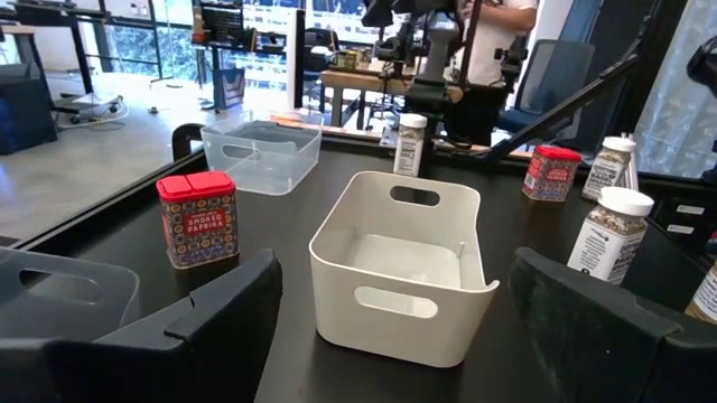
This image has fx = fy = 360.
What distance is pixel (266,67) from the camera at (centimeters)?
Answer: 374.9 centimeters.
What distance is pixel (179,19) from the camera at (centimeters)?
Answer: 371.1 centimeters.
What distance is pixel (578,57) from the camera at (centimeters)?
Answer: 216.3 centimeters.
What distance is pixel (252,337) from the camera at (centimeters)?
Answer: 8.3 centimeters.
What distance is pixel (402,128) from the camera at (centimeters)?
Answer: 62.7 centimeters.
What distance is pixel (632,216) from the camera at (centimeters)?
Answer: 36.4 centimeters.
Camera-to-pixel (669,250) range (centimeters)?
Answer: 56.0 centimeters.
